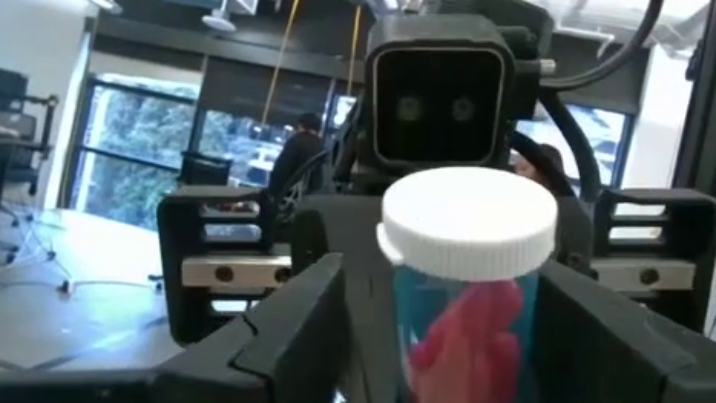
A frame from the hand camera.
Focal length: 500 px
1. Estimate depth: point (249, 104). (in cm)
I'd estimate 507 cm.
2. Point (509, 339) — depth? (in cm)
8 cm or so.
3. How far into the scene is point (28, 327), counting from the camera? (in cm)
The camera is 303 cm from point (28, 327).
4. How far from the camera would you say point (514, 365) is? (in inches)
Looks like 3 in.
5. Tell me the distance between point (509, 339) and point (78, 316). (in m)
3.78 m
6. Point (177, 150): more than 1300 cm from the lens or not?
nope
